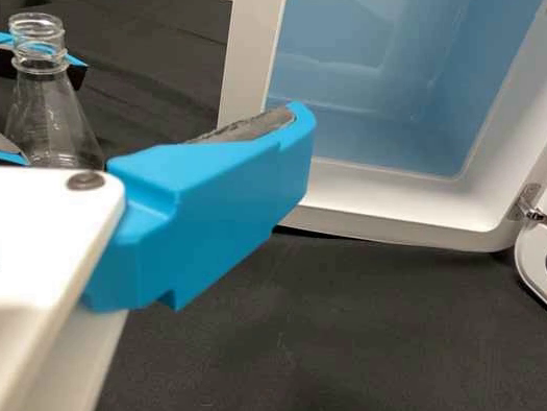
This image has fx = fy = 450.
Question: Let me know the depth of the surface at (514, 149). (Unit: cm) No need to be exact.
Answer: ~38 cm

Question: Does the surface at (355, 370) or the surface at (346, 156) sit farther from the camera?
Answer: the surface at (346, 156)

Question: Compared with the surface at (362, 177), is the surface at (10, 1) closer to the camera? Yes or no?
Answer: no

